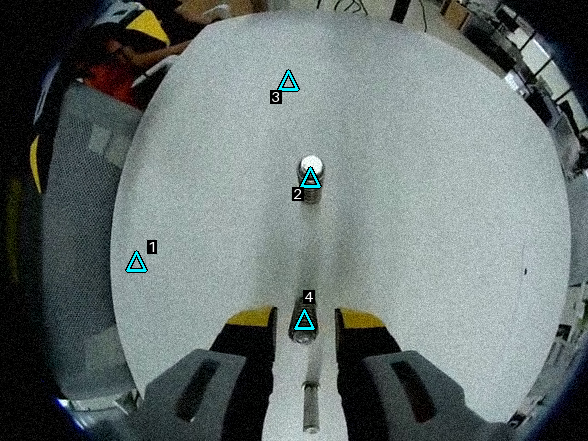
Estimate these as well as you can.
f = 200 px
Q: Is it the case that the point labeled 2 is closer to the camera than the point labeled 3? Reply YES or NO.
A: YES
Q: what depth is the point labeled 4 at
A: 100 mm
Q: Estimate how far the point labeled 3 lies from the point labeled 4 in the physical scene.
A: 223 mm
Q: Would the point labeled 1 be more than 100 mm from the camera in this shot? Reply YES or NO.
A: YES
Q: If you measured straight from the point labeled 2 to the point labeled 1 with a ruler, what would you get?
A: 201 mm
